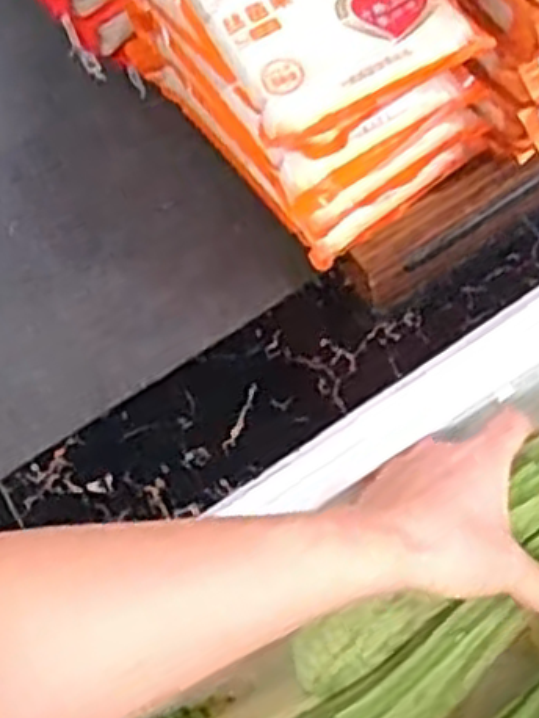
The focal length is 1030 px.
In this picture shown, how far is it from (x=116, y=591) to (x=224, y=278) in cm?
110.8

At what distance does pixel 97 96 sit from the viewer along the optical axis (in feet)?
5.24

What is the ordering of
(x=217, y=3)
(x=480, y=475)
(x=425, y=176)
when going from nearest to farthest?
(x=480, y=475) → (x=217, y=3) → (x=425, y=176)

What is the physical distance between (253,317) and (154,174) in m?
0.27

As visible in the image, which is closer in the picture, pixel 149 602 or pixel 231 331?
pixel 149 602

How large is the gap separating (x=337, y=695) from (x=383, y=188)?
800 millimetres

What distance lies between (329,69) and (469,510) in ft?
2.21

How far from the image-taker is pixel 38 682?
370mm

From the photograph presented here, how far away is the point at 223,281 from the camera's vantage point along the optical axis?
1.49m

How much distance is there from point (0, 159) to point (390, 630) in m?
1.32

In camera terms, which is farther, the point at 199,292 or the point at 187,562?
the point at 199,292

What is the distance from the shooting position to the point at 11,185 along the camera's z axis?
1.67 m

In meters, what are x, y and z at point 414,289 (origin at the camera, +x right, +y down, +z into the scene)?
(0.205, -0.099, 1.448)

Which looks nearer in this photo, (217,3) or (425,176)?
(217,3)

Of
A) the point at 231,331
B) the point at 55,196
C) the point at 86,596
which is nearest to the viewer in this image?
the point at 86,596

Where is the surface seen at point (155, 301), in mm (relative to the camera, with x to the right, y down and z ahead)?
(-165, -85, 1537)

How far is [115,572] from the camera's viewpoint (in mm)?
397

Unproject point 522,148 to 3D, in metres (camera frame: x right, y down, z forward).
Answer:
(0.324, -0.270, 1.289)

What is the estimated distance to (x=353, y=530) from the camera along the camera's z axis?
1.503 feet

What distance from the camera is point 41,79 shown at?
163.6 centimetres

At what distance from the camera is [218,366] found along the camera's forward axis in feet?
4.87

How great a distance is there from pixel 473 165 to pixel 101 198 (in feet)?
1.92

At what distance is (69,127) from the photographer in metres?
1.63
